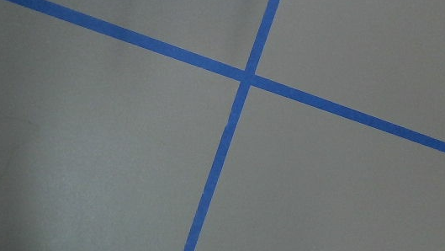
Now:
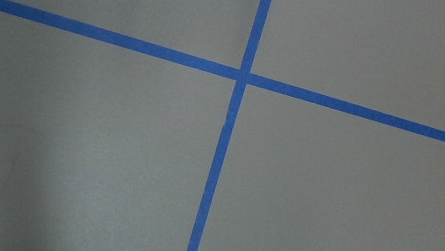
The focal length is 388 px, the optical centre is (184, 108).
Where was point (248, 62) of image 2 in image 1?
[253, 64]
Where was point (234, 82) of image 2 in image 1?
[238, 83]
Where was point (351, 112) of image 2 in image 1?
[351, 117]
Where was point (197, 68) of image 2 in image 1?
[201, 67]
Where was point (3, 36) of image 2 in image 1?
[5, 25]
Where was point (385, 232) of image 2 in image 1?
[378, 238]
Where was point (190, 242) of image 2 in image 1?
[187, 242]
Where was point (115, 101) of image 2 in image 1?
[117, 97]
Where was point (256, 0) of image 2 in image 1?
[264, 1]
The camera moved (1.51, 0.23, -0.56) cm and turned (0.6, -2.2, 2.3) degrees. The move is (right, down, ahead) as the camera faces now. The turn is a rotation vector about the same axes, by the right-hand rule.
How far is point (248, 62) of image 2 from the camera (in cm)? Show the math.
In image 1: (253, 64)
Lens distortion: small
Without the rotation = (253, 64) rotated by (-0.6, 2.2, -2.3) degrees = (267, 65)
Parallax in x = 267 - 248 = 19 px
Pixels from centre = 267 - 184 = 83 px
Depth = (focal length * move right - pixels from centre * move ahead) / parallax = (388 * 1.51 - 83 * (-0.56)) / 19 = (585.88 - (-46.48)) / 19 = 632.36 / 19 = 33.3 cm
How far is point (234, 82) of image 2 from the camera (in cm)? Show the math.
In image 1: (238, 83)
Lens distortion: small
Without the rotation = (238, 83) rotated by (-0.6, 2.2, -2.3) degrees = (252, 84)
Parallax in x = 252 - 234 = 18 px
Pixels from centre = 252 - 184 = 68 px
Depth = (focal length * move right - pixels from centre * move ahead) / parallax = (388 * 1.51 - 68 * (-0.56)) / 18 = (585.88 - (-38.08)) / 18 = 623.96 / 18 = 34.7 cm
